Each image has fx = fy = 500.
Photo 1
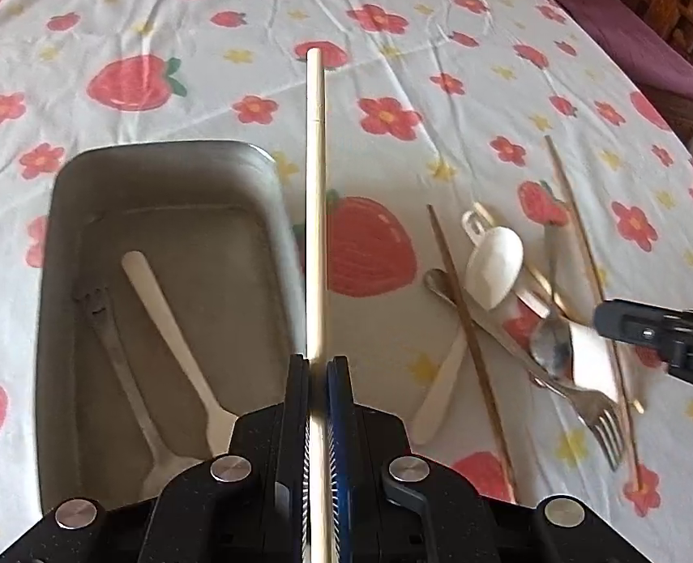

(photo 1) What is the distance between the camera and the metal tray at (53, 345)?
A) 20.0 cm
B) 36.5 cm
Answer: A) 20.0 cm
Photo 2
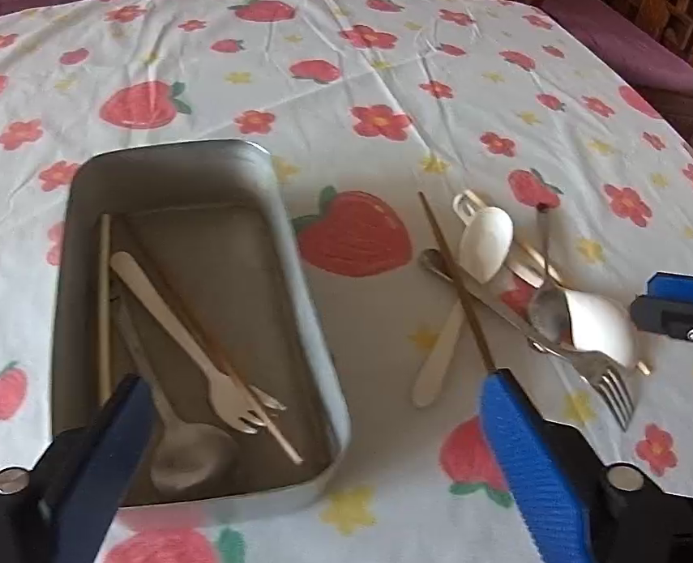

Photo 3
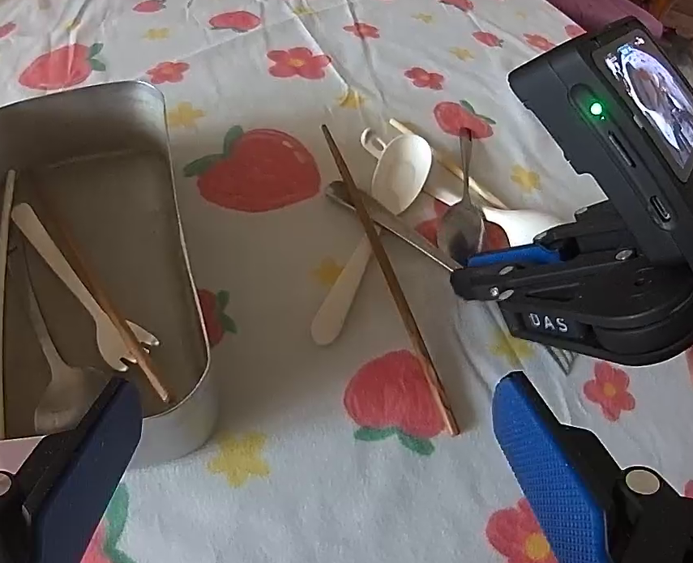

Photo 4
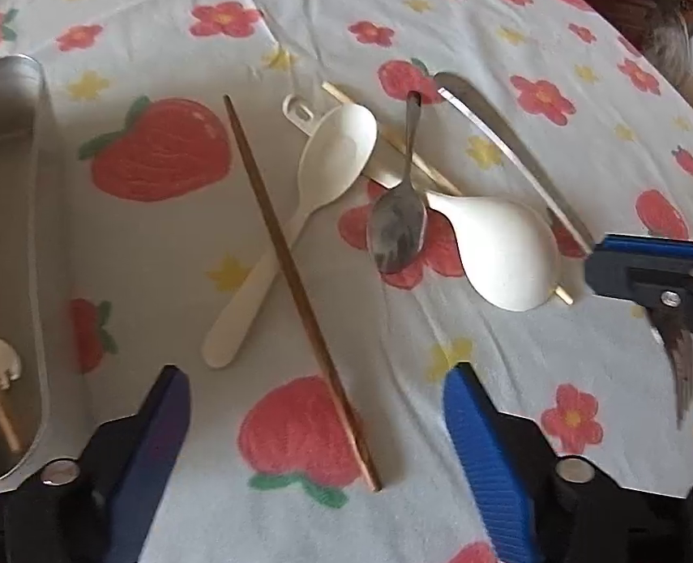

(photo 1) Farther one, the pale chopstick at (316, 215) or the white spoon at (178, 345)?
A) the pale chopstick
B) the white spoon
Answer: B) the white spoon
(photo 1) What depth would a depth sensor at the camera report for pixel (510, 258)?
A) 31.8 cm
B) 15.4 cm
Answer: A) 31.8 cm
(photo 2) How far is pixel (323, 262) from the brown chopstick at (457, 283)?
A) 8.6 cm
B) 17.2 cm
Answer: A) 8.6 cm
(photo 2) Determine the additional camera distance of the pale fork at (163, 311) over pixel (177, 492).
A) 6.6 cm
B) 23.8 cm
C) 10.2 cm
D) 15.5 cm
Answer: A) 6.6 cm
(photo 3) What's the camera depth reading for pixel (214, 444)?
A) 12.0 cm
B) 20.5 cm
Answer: B) 20.5 cm
